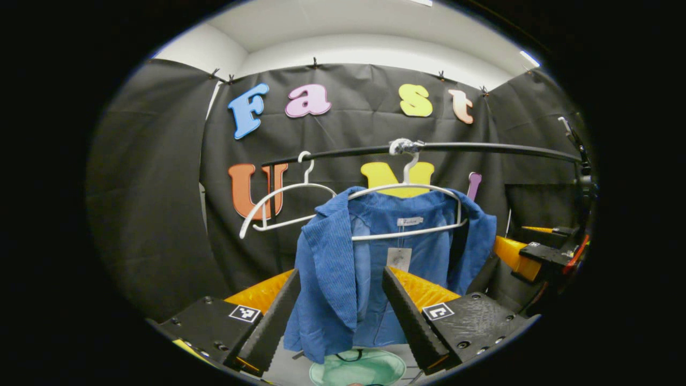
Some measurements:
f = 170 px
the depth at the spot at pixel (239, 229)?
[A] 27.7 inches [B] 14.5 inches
[A] 27.7 inches

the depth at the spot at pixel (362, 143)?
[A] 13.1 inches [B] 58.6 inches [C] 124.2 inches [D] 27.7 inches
[D] 27.7 inches

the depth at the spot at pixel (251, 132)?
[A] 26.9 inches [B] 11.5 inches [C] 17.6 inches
[A] 26.9 inches

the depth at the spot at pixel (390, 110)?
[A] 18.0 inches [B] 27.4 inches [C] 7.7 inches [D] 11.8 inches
[B] 27.4 inches

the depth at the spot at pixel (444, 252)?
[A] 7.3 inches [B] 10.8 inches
[B] 10.8 inches

